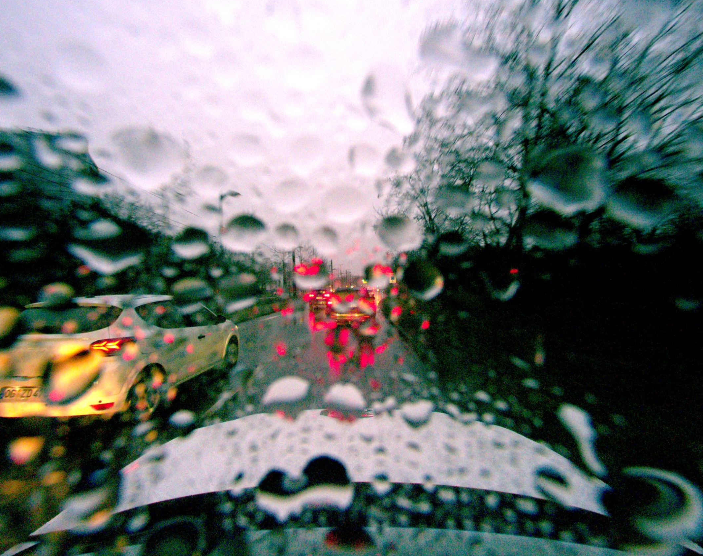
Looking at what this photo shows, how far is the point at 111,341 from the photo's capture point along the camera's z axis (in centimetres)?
314

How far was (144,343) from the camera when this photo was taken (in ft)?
12.0

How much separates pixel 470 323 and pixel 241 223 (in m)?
16.4

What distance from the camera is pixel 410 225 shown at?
71.8 ft

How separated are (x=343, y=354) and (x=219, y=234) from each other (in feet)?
115

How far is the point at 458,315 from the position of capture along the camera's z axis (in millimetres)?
12939

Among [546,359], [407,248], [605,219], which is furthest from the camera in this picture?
[407,248]

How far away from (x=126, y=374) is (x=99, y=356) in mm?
403

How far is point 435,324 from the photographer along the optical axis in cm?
1147

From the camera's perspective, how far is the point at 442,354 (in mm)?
6567

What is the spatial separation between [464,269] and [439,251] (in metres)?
2.47

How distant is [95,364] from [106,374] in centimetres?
18

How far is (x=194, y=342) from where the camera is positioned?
15.5 feet

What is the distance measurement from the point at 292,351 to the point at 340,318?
342 cm

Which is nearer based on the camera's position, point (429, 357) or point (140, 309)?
point (140, 309)

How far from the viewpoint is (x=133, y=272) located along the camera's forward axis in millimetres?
41027

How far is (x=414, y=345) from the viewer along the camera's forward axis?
26.5ft

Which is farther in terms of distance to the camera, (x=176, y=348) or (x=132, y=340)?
(x=176, y=348)

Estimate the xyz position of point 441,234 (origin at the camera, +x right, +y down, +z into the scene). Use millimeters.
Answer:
(6719, -3164, 23953)

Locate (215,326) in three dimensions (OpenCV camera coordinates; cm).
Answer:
(-239, 84, 556)

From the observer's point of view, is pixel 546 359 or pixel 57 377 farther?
pixel 546 359

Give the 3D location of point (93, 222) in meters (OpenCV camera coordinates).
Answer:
(-16.64, -3.54, 20.35)

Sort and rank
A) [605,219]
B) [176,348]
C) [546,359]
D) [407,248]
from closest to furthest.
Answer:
[176,348] < [546,359] < [605,219] < [407,248]
